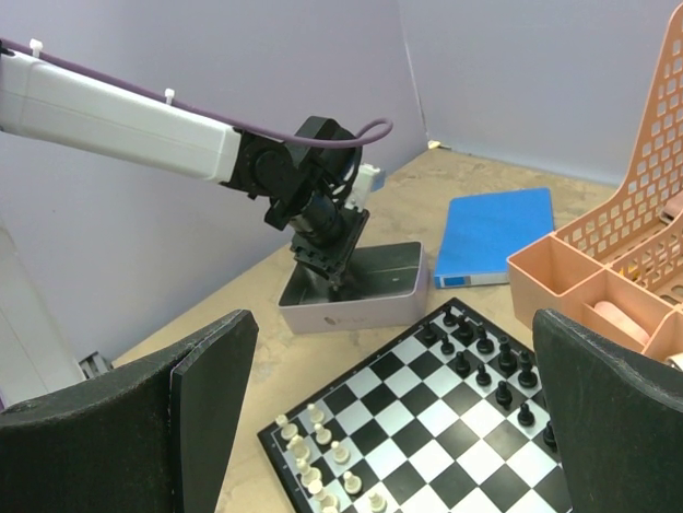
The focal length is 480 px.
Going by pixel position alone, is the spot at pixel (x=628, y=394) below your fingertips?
Yes.
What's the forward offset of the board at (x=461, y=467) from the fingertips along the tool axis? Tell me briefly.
Approx. 46 millimetres.
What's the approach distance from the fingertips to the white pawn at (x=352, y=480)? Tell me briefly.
About 40 millimetres, forward only.
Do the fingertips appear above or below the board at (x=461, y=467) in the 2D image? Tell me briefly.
In the 2D image, the fingertips are above the board at (x=461, y=467).
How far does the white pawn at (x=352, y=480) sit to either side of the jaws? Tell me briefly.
Roughly 40 millimetres to the left for the white pawn at (x=352, y=480).
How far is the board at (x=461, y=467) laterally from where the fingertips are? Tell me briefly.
59 millimetres to the right to line up with the board at (x=461, y=467).
